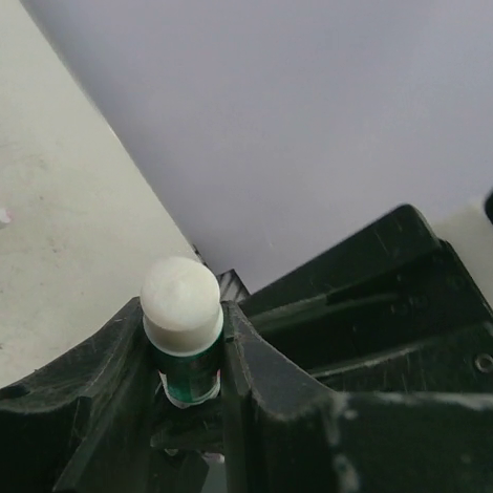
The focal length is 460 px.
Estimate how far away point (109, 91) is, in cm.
79.8
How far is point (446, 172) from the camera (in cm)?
70.7
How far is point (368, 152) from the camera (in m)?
0.721
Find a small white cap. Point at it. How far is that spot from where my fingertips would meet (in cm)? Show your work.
Where the fingertips would meet: pixel (185, 309), depth ≈ 14.9 cm
Small white cap: pixel (179, 287), depth ≈ 10.5 cm
Ahead = object depth - fingertip depth = 10.5 - 14.9 = -4.4 cm
Right of the fingertips ≈ 0.0 cm
Down from the fingertips ≈ -1.0 cm
Total distance = sqrt(ahead^2 + right^2 + down^2) = sqrt((-4.4)^2 + 0.0^2 + (-1.0)^2) = 4.5 cm
